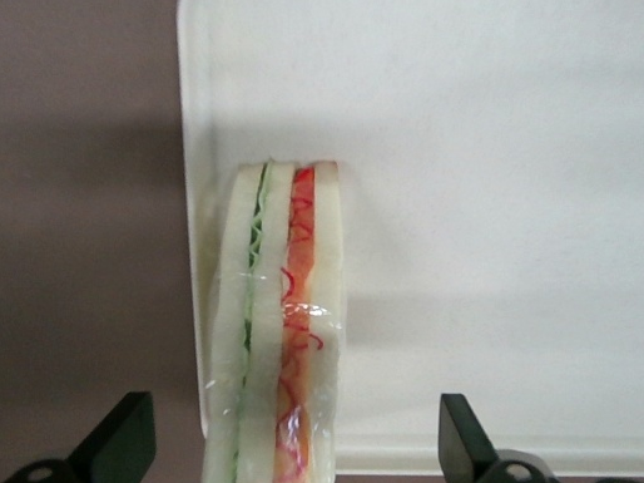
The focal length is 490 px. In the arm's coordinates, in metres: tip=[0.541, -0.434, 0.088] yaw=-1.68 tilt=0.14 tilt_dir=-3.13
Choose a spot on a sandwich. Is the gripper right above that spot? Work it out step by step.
Sandwich: at (277, 353)
Where the gripper would land: (302, 381)
Offset right in the picture ≈ -0.009 m
Offset up in the picture ≈ 0.007 m
Picture right, in the arm's axes = (cos(yaw), sin(yaw)) = (cos(-1.68), sin(-1.68)) = (-0.109, -0.994)
Picture up, in the arm's axes = (-sin(yaw), cos(yaw)) = (0.994, -0.109)
Move = offset right × picture right + offset up × picture up = -0.009 × (-0.109, -0.994) + 0.007 × (0.994, -0.109) = (0.008, 0.008) m
Target = tip + move = (0.541, -0.434) + (0.008, 0.008) = (0.549, -0.426) m
Length of the move = √(0.008² + 0.008²) = 0.011 m
Lined up (within 0.02 m)? 0.011 < 0.02, so yes
